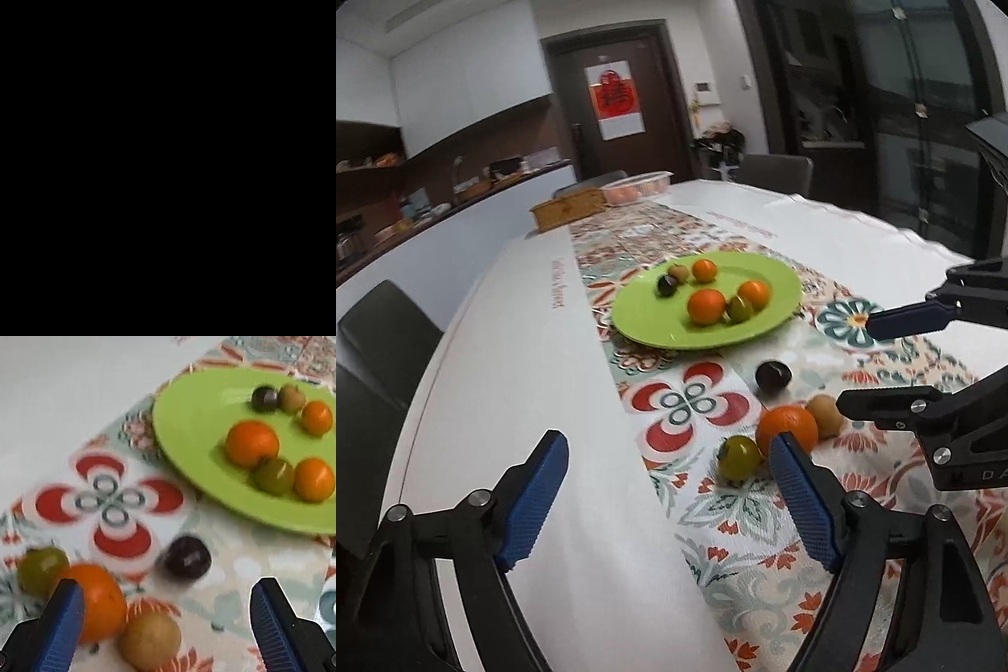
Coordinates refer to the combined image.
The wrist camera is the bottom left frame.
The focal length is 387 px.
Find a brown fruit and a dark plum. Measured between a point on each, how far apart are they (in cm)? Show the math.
Brown fruit: at (150, 638), depth ≈ 16.5 cm
Dark plum: at (187, 556), depth ≈ 20.4 cm
Offset across the image ≈ 3.6 cm
Depth offset = 20.4 − 16.5 = 3.9 cm
Straight-line distance = √(offset across the image² + depth offset²) = √(3.6² + 3.9²) = 5.3 cm
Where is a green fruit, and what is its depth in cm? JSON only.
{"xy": [42, 569], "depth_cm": 18.3}
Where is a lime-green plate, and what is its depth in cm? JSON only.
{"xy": [200, 429], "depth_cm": 31.6}
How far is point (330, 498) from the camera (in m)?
0.275
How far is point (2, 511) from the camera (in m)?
0.235
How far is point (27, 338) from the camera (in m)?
0.434
